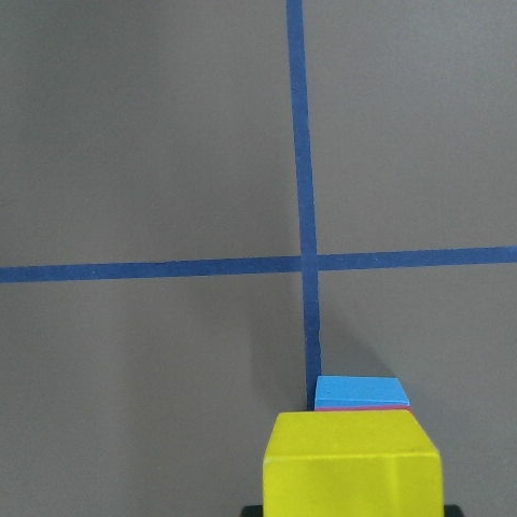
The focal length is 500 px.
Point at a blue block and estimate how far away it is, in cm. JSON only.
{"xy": [361, 390], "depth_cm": 28.6}
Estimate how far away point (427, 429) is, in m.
0.313
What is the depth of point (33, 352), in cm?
32.0
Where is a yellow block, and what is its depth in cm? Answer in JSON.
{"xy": [354, 463], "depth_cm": 14.4}
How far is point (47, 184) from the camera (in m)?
0.317
